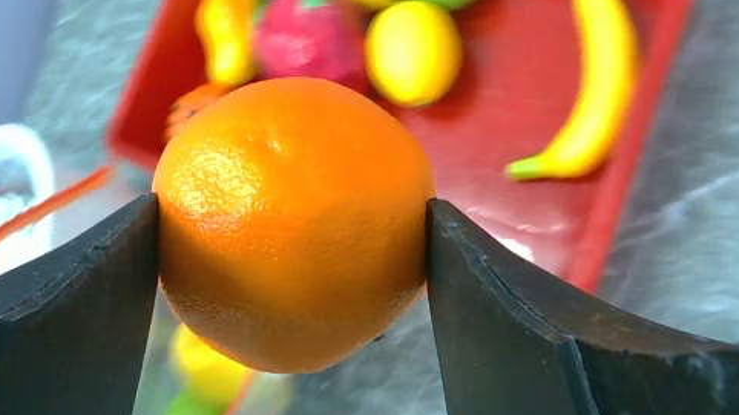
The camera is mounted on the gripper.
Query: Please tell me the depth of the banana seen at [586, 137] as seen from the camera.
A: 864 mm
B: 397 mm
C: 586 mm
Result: B
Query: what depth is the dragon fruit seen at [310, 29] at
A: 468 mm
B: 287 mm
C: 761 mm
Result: A
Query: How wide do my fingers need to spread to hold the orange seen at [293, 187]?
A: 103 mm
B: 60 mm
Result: B
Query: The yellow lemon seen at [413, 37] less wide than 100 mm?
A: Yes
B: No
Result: A
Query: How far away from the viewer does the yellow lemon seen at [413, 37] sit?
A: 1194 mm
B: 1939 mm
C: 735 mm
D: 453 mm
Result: D
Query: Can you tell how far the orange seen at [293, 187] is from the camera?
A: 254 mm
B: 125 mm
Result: B
